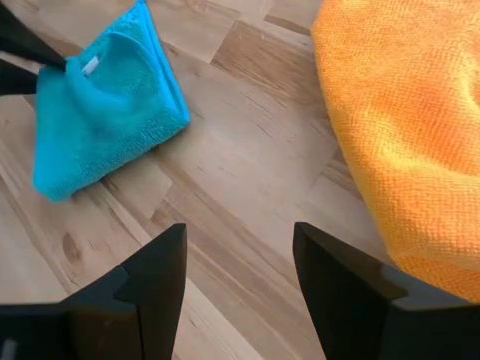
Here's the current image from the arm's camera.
Lining up the fingers on the orange towel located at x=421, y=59 means moving them 84 millimetres right and 56 millimetres up.
Lining up the fingers on the teal cloth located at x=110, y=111 means moving them 90 millimetres left and 18 millimetres up.
The along-axis distance from the fingertips to the teal cloth works out to 157 millimetres.
To be level with the orange towel, the gripper must still advance 62 millimetres.
